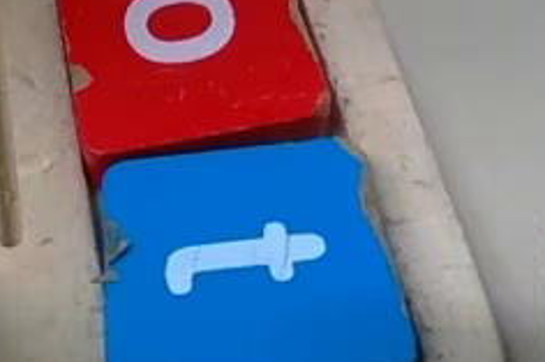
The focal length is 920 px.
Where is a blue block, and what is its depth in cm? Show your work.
Location: (252, 300)
Edge pixels: (106, 302), (390, 271)
Size in the image = √((390 - 106)² + (302 - 271)²) = 286 px
Actual size ≈ 3.0 cm
Distance from the camera = focal length · actual size / size in the image = 920 · 3.0 / 286 = 9.7 cm
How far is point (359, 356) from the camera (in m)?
0.09
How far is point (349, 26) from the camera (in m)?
0.12
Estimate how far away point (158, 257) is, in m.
0.10
